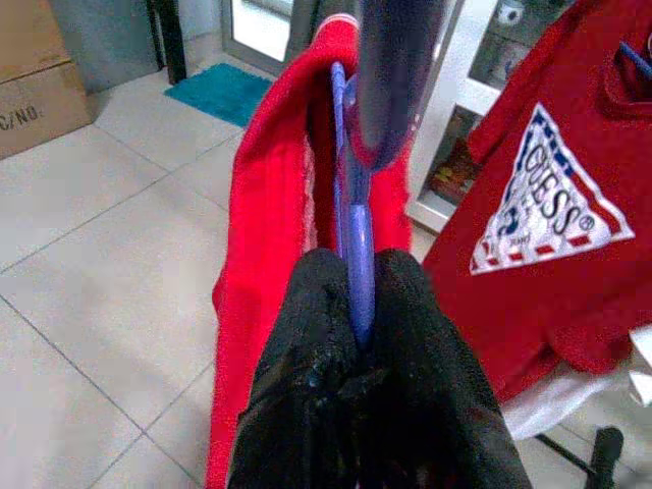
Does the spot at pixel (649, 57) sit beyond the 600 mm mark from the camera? No
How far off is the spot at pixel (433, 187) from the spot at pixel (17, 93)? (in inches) 48.5 in
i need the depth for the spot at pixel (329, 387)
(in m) 0.061 m
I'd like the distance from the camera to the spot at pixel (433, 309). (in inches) 2.8 in
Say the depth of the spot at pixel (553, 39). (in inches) 18.5 in
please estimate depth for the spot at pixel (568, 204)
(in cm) 44.5 cm
